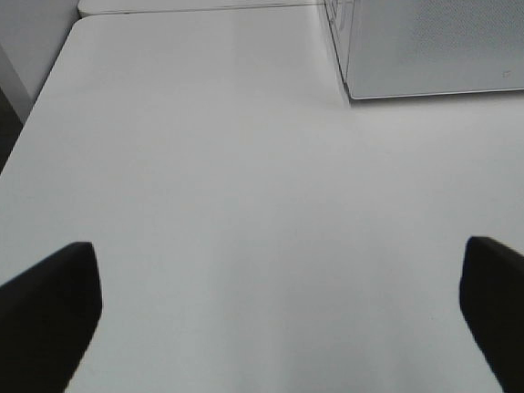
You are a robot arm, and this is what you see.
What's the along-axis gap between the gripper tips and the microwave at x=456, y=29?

Roughly 0.359 m

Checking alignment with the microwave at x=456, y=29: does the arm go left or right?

Right

